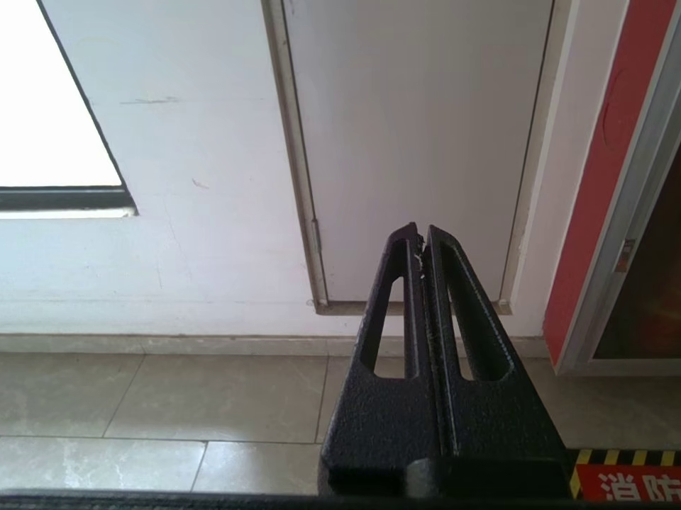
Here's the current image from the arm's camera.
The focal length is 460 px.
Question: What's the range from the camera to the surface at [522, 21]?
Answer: 83.0 centimeters

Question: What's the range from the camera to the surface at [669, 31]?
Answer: 64.1 centimeters

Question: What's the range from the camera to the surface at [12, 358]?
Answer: 158.1 centimeters

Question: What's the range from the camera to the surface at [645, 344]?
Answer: 104.4 centimeters

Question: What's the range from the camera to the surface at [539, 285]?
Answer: 118.2 centimeters

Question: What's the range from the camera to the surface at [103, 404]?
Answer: 140.1 centimeters

